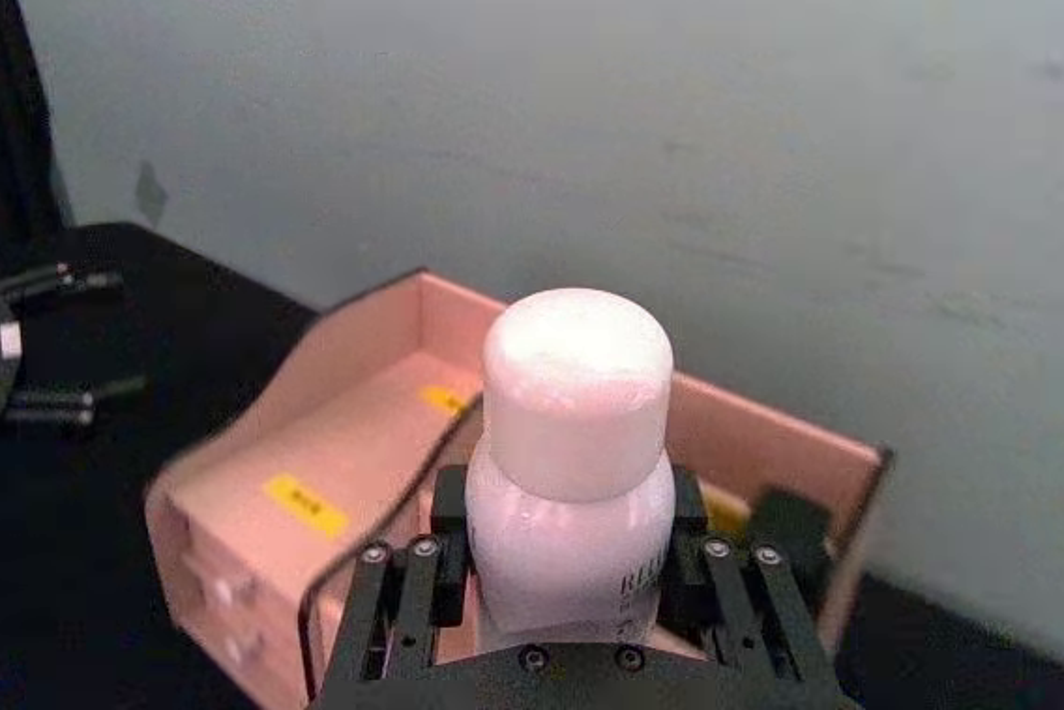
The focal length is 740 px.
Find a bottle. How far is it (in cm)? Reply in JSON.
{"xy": [570, 476], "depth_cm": 12.4}
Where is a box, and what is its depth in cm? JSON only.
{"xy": [259, 514], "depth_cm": 33.7}
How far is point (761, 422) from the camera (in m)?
0.336
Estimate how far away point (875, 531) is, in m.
0.427
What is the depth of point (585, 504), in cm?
12.8
